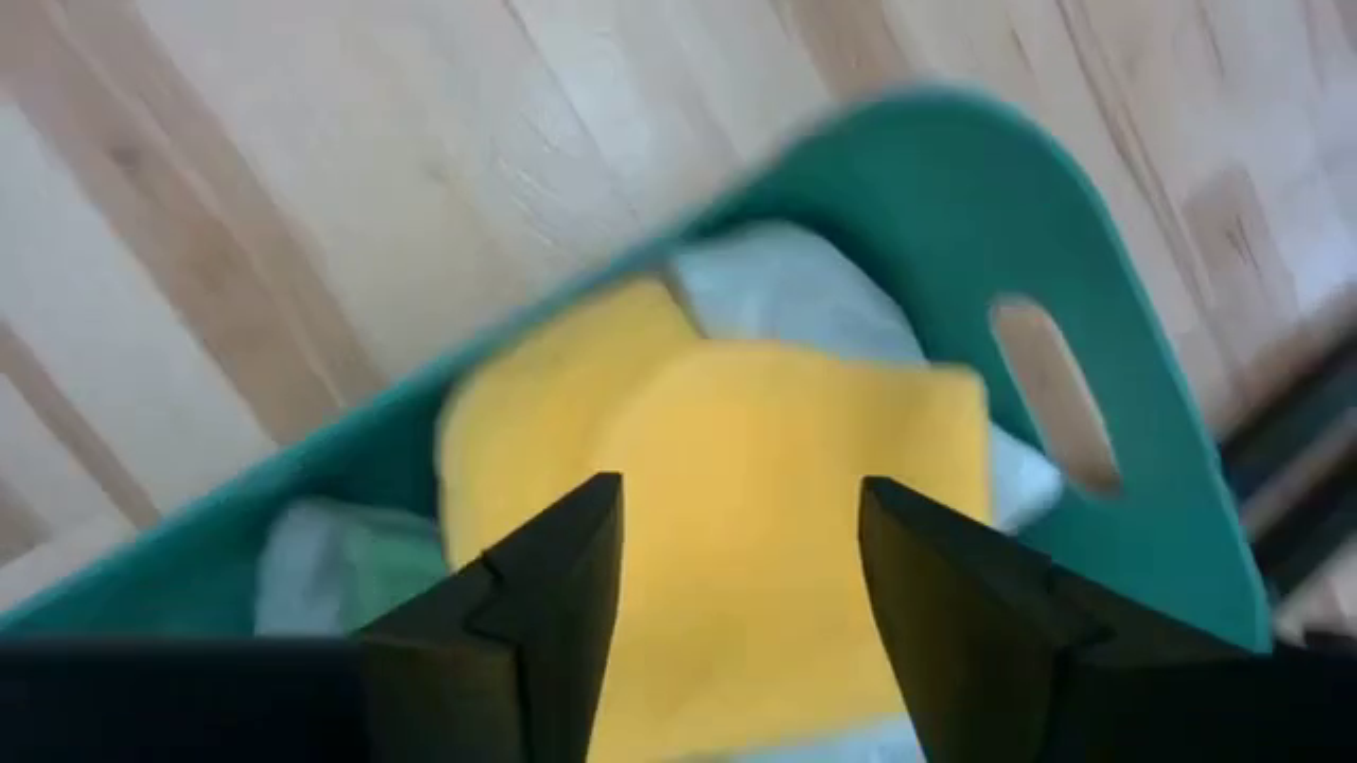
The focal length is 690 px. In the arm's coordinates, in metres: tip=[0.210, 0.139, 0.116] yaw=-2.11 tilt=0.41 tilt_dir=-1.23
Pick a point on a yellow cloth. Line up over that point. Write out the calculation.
Yellow cloth: at (721, 446)
Where the gripper would land: (663, 456)
Offset right in the picture ~ 0.014 m
Offset up in the picture ~ 0.002 m
Picture right, in the arm's axes = (cos(yaw), sin(yaw)) = (cos(-2.11), sin(-2.11)) = (-0.513, -0.858)
Picture up, in the arm's axes = (-sin(yaw), cos(yaw)) = (0.858, -0.513)
Move = offset right * picture right + offset up * picture up = 0.014 * (-0.513, -0.858) + 0.002 * (0.858, -0.513) = (-0.005, -0.013) m
Target = tip + move = (0.210, 0.139) + (-0.005, -0.013) = (0.205, 0.126) m
Length of the move = sqrt((-0.005)**2 + (-0.013)**2) = 0.014 m
Lined up to begin with (within 0.02 m)? 0.014 < 0.02, so yes
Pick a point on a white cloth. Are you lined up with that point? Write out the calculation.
White cloth: at (789, 287)
Where the gripper would land: (663, 456)
Offset right in the picture ~ 0.036 m
Offset up in the picture ~ 0.040 m
Picture right, in the arm's axes = (cos(yaw), sin(yaw)) = (cos(-2.11), sin(-2.11)) = (-0.513, -0.858)
Picture up, in the arm's axes = (-sin(yaw), cos(yaw)) = (0.858, -0.513)
Move = offset right * picture right + offset up * picture up = 0.036 * (-0.513, -0.858) + 0.040 * (0.858, -0.513) = (0.016, -0.051) m
Target = tip + move = (0.210, 0.139) + (0.016, -0.051) = (0.226, 0.088) m
Length of the move = sqrt(0.016**2 + (-0.051)**2) = 0.053 m
Lined up (within 0.02 m)? 0.053 >= 0.02, so no
